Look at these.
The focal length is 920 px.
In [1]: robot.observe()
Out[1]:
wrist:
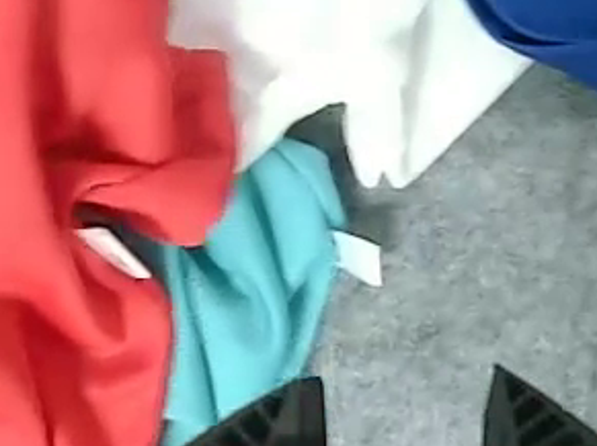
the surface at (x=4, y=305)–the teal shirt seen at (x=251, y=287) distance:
5.6 centimeters
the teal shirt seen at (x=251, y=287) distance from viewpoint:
22.5 centimeters
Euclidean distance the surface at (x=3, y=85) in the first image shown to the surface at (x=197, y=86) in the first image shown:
5.0 centimeters
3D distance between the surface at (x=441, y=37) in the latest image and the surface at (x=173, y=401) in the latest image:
11.0 centimeters
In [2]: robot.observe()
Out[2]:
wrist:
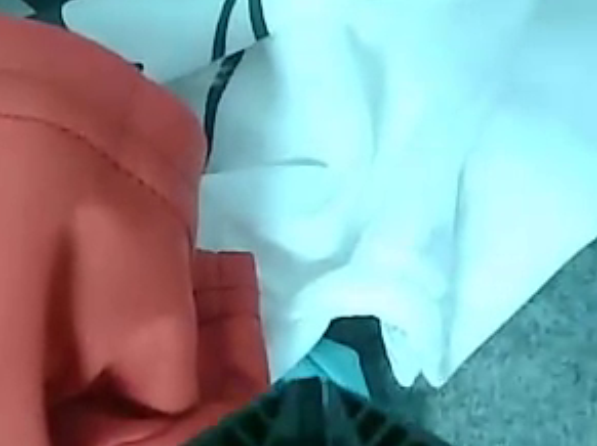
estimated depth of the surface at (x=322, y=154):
19.7 centimeters
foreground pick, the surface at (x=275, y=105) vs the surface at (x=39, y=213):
the surface at (x=39, y=213)
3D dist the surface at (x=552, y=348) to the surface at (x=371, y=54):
8.1 centimeters
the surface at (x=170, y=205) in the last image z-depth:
15.6 centimeters
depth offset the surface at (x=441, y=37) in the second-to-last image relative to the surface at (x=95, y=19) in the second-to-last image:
4.8 centimeters
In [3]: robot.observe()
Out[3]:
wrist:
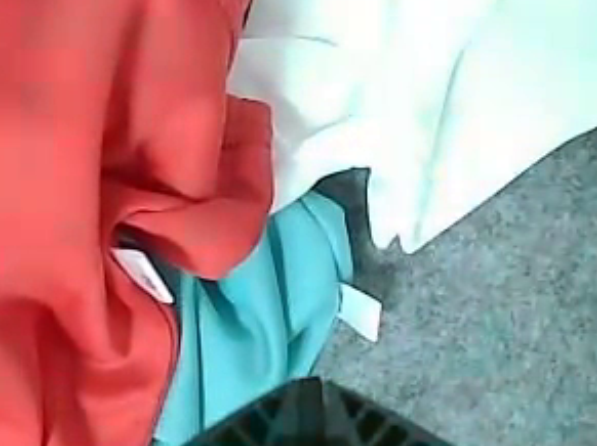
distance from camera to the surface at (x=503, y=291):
24.9 centimeters
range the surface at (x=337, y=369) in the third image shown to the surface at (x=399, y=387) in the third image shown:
1.8 centimeters
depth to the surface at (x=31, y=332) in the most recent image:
21.2 centimeters
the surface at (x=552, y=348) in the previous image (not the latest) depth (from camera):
21.2 centimeters
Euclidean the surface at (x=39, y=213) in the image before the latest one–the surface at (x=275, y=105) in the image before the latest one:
6.6 centimeters
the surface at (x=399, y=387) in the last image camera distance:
25.4 centimeters
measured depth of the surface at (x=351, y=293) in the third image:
24.0 centimeters
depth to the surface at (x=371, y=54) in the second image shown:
19.1 centimeters
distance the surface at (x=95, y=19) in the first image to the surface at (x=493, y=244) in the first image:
11.4 centimeters
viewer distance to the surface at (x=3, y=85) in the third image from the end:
16.6 centimeters
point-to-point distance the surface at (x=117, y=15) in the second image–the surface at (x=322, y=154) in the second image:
5.2 centimeters
